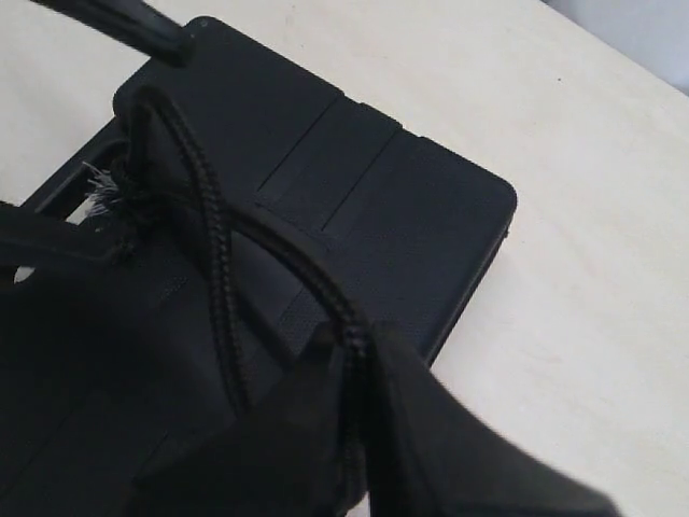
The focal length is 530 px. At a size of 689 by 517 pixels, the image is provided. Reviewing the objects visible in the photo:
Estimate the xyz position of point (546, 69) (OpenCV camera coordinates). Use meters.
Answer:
(0.151, -0.125, 0.398)

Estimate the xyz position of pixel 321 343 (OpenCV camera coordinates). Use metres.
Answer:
(-0.004, 0.020, 0.102)

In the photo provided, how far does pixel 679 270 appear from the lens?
33.1 cm

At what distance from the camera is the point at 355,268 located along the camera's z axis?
9.24 inches

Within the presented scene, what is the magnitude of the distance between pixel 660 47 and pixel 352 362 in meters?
0.405

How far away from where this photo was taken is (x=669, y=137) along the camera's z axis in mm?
377

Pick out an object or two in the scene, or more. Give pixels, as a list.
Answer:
- black cord (215, 268)

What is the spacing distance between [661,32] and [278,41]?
0.277 metres

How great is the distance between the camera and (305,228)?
241mm

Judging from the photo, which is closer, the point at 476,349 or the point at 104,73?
the point at 476,349

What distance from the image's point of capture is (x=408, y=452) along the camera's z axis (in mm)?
66

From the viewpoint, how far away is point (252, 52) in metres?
0.285

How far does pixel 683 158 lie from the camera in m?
0.369

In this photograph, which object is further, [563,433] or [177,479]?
[563,433]

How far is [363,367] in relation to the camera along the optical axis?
0.339 ft

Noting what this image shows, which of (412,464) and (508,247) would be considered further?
(508,247)

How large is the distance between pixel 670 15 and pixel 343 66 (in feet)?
0.754

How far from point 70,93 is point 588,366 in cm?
37.1
